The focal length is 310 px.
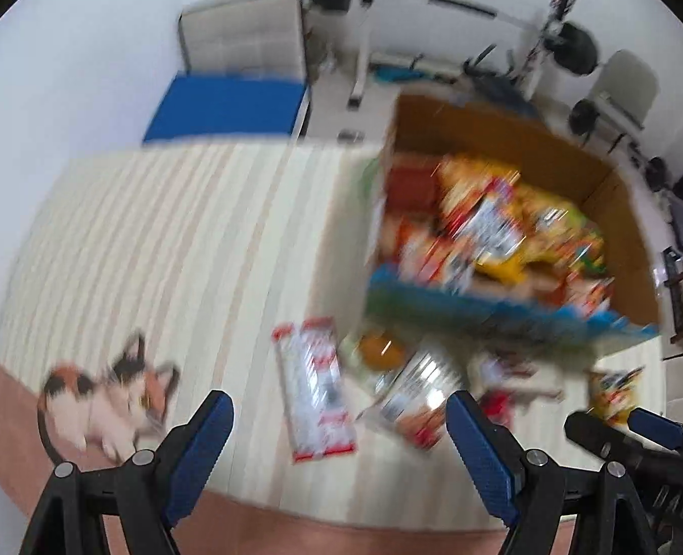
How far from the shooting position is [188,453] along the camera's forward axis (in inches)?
2.77

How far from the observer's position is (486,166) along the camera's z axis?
1.211 ft

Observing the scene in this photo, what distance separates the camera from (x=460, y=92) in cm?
166.3

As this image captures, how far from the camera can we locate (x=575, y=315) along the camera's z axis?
22.6cm

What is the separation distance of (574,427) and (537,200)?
33.9 centimetres

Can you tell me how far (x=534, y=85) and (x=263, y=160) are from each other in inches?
71.84

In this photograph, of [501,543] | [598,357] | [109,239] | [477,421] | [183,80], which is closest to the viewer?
[477,421]

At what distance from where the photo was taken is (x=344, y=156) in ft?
1.40

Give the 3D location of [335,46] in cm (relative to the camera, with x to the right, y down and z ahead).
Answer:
(-3.3, -156.7, 167.4)

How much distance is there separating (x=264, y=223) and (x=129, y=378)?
261mm

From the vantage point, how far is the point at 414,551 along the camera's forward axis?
0.727 ft

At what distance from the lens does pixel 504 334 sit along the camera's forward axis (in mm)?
306

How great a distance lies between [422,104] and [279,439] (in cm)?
41.7

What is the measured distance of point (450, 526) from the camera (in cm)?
23.1

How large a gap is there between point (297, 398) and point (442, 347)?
15.9cm

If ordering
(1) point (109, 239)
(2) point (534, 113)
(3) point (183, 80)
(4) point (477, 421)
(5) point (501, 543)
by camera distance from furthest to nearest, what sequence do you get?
(2) point (534, 113) > (3) point (183, 80) > (1) point (109, 239) > (5) point (501, 543) > (4) point (477, 421)

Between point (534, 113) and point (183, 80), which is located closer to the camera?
point (183, 80)

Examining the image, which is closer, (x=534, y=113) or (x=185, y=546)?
(x=185, y=546)

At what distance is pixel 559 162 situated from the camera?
0.34 metres

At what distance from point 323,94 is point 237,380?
179.9cm

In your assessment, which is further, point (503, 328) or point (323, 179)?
point (323, 179)

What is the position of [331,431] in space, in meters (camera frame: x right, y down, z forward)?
(-0.009, 0.151, 0.278)

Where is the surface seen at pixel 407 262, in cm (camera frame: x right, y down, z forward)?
(6.3, -1.5, 29.2)
